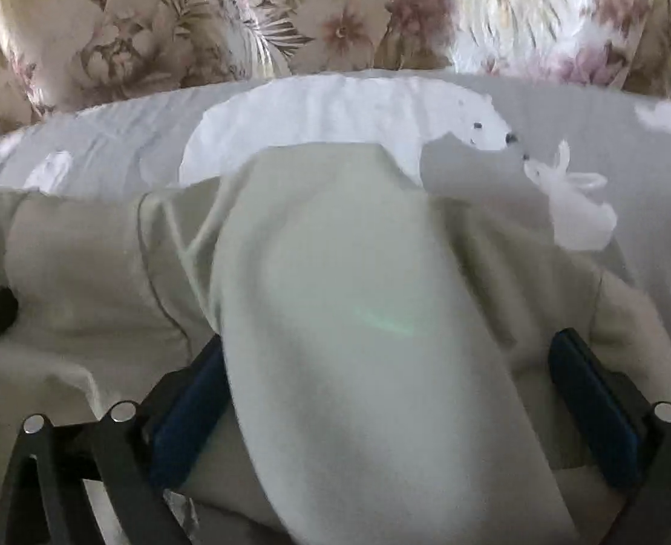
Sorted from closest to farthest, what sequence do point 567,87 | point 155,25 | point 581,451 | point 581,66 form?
point 581,451
point 567,87
point 581,66
point 155,25

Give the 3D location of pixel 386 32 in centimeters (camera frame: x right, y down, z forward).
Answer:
(3.9, -21.2, 27.9)

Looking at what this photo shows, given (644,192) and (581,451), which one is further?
(644,192)

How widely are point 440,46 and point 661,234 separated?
10.91 inches

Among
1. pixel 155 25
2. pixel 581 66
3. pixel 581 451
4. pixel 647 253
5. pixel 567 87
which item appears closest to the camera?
pixel 581 451

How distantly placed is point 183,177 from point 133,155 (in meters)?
0.056

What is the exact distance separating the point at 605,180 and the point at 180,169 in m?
0.218

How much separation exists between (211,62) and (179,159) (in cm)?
22.8

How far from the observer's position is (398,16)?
272mm

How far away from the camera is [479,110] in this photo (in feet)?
0.563

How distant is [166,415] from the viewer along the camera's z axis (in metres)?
0.077

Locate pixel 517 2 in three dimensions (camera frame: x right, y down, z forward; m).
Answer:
(0.136, -0.211, 0.210)

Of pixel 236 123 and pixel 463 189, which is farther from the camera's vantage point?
pixel 236 123

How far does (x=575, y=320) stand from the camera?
0.328 feet

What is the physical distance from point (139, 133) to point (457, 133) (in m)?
0.199

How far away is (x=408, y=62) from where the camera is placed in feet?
1.039

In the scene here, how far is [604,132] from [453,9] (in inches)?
7.75

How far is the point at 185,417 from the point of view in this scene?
0.082 metres

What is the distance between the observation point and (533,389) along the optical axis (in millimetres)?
101

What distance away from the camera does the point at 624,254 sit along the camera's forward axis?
11.8 centimetres

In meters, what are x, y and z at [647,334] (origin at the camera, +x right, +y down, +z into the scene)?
(0.095, 0.023, 0.085)

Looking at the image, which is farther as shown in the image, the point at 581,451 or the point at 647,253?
the point at 647,253

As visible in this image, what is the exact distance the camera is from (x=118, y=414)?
0.075 metres
